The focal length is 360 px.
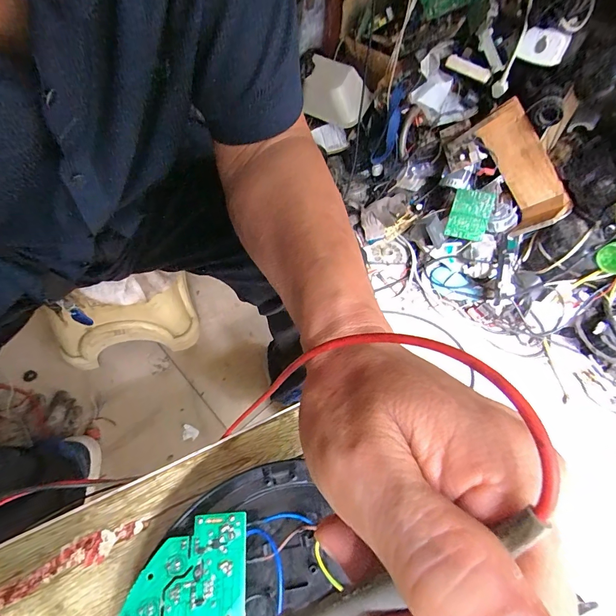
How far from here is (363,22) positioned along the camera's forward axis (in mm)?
921

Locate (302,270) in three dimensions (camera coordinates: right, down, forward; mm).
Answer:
(-3, -22, 206)

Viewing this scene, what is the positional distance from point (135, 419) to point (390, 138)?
3.060 ft

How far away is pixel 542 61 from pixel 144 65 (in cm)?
85.6

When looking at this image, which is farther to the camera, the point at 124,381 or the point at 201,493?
the point at 124,381

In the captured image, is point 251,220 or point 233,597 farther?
point 251,220

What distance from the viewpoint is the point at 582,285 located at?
2.916 feet

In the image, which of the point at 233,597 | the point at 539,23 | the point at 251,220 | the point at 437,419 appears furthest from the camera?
the point at 539,23

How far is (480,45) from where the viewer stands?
774 mm

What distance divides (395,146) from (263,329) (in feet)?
2.03

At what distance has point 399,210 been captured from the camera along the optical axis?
102.8 centimetres

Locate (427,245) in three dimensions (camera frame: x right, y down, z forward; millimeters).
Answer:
(327, -171, 976)

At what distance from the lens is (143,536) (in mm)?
262

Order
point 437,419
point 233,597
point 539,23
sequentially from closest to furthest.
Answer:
point 437,419 → point 233,597 → point 539,23

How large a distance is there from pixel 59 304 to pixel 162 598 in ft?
1.39

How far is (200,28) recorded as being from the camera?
23.1 centimetres

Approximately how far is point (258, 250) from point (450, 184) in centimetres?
85.6

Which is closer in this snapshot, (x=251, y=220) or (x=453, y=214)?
(x=251, y=220)

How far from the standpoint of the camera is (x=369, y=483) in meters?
0.10

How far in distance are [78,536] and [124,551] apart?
0.04 metres

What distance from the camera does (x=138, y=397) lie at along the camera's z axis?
2.542 ft

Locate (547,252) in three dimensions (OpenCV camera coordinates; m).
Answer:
(0.594, -0.138, 0.889)

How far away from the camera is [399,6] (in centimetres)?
88.9
